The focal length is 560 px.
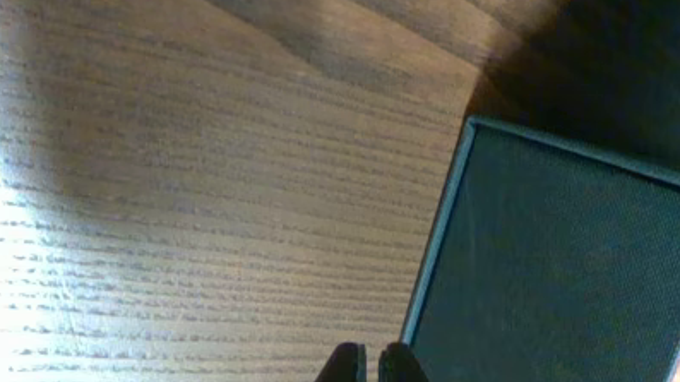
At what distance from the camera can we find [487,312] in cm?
16.4

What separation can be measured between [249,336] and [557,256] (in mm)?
88

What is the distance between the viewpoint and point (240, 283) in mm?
154

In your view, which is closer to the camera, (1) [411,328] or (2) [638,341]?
(2) [638,341]

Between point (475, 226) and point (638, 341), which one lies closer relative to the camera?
point (638, 341)

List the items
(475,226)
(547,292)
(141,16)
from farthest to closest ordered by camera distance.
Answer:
(475,226), (547,292), (141,16)

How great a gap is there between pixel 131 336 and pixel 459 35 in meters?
0.121

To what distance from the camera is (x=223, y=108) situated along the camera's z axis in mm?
136

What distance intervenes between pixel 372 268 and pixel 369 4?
78 millimetres

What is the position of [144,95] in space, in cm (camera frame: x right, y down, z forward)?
(-4.4, -2.2, 12.7)

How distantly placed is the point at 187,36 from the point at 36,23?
0.098ft

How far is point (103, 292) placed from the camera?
0.138 meters

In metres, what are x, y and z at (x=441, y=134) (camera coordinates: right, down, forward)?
(0.031, -0.017, 0.167)

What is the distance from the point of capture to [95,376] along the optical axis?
0.472ft

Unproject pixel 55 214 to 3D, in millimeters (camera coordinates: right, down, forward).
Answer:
(-63, 5, 127)

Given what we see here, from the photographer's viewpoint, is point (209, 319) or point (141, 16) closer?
point (141, 16)

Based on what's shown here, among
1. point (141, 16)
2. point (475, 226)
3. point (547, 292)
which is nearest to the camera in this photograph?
point (141, 16)

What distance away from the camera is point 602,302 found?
13.4 cm

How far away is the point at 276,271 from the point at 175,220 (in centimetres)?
3.3

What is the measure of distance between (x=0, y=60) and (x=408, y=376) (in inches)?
3.92

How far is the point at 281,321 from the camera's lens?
0.164 metres

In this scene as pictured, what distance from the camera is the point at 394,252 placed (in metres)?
0.174

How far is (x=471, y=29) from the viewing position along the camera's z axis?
0.160m
